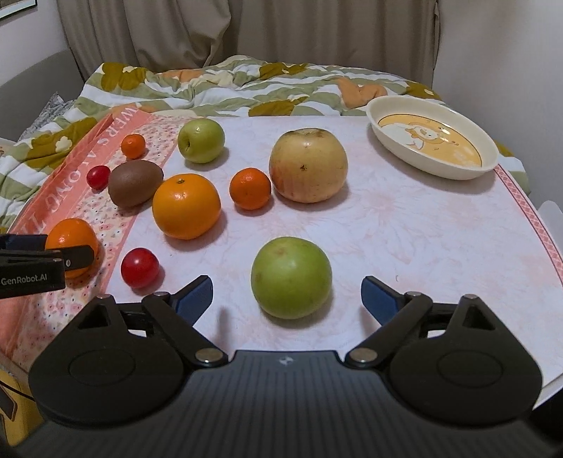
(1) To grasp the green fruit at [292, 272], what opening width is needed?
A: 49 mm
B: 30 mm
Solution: A
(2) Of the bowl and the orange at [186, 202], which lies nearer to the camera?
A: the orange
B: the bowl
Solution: A
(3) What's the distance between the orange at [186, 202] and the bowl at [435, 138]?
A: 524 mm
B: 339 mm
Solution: B
